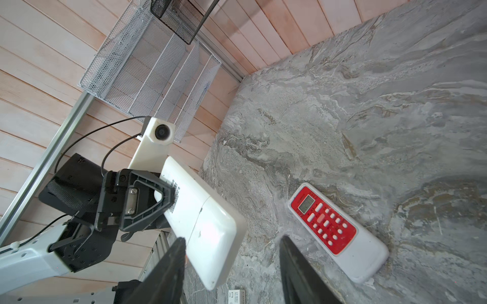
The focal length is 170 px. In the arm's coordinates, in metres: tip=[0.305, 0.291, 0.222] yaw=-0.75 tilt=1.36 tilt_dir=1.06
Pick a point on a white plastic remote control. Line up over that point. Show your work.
White plastic remote control: pixel (352, 246)
Going straight down, the gripper lands at: (367, 287)
Gap right in the image: about 0.008 m, ignoring height (the point only appears left of the landing spot because of the viewpoint)
Gap up in the image: about 0.036 m
Image right, in the arm's axes = (cos(yaw), sin(yaw)) = (cos(-0.75), sin(-0.75)) = (0.732, -0.682)
Image up, in the arm's axes = (-sin(yaw), cos(yaw)) = (0.682, 0.732)
Move = gap right * image right + gap up * image up = 0.008 * (0.732, -0.682) + 0.036 * (0.682, 0.732) = (0.030, 0.021) m
Goal = tip + move = (0.305, 0.291) + (0.030, 0.021) = (0.335, 0.312) m
Length of the move = sqrt(0.030^2 + 0.021^2) = 0.037 m
Already lined up (within 0.02 m)? 0.037 >= 0.02, so no
